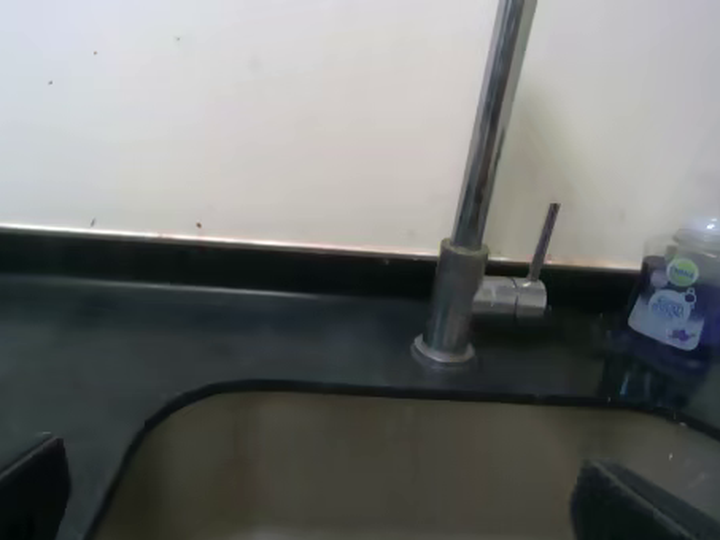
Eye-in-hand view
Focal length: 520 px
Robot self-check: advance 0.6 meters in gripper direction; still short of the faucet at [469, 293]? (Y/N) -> N.
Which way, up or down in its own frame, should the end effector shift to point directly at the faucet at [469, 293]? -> In the gripper frame, the vertical direction toward the faucet at [469, 293] is down.
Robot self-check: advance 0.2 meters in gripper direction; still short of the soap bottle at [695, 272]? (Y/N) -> Y.
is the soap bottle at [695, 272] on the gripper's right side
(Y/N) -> Y.
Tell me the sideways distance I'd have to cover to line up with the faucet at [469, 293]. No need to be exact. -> 11 centimeters to the right, more or less.
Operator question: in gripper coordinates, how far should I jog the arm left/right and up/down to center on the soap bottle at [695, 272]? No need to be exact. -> Shift 30 centimeters to the right and 11 centimeters down.
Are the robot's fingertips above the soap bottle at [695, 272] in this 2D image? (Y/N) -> N.
